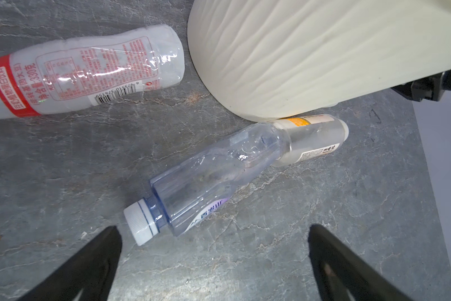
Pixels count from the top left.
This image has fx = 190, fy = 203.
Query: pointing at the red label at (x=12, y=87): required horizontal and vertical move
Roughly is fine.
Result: 6 inches left and 2 inches up to line up with the red label at (x=12, y=87).
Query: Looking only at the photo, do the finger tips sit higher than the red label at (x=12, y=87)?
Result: No.
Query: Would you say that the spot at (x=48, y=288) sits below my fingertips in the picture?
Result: Yes.
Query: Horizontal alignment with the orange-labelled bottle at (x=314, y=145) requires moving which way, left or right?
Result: The answer is right.
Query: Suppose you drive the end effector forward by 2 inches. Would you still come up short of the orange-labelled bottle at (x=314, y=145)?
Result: Yes.
